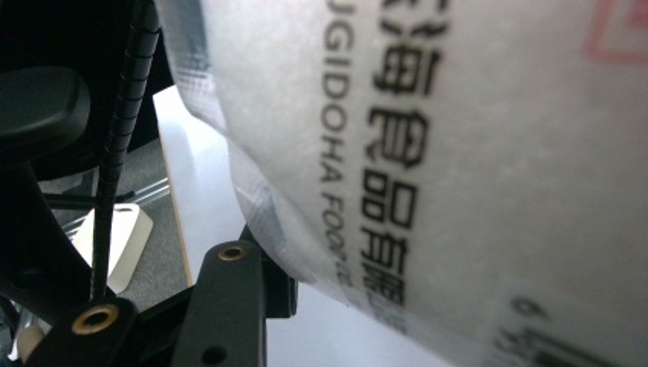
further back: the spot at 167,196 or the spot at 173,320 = the spot at 167,196
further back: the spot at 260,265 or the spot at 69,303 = the spot at 69,303
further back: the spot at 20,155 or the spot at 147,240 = the spot at 147,240
